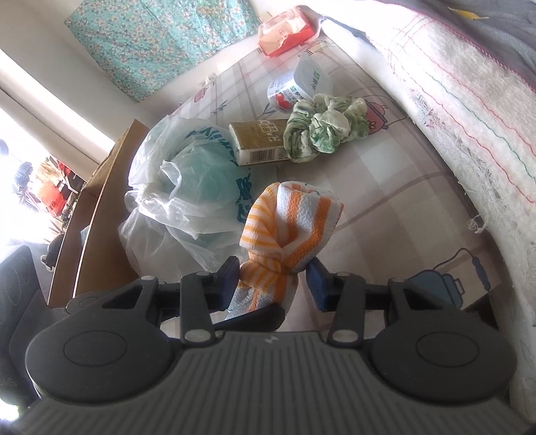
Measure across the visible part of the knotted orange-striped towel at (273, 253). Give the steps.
Real span ~ 3.8 cm
Endpoints: (240, 238), (304, 268)
Span in the image = sqrt((304 - 240)**2 + (268 - 238)**2) = 71 px
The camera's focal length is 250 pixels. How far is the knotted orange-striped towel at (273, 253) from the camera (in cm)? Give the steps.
Depth = focal length * real span / span in the image = 250 * 3.8 / 71 = 13.4 cm
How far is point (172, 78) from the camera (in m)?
1.73
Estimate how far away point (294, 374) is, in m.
0.04
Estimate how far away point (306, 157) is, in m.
0.23
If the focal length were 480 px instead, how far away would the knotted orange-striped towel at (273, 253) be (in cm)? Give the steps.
Depth = focal length * real span / span in the image = 480 * 3.8 / 71 = 25.7 cm
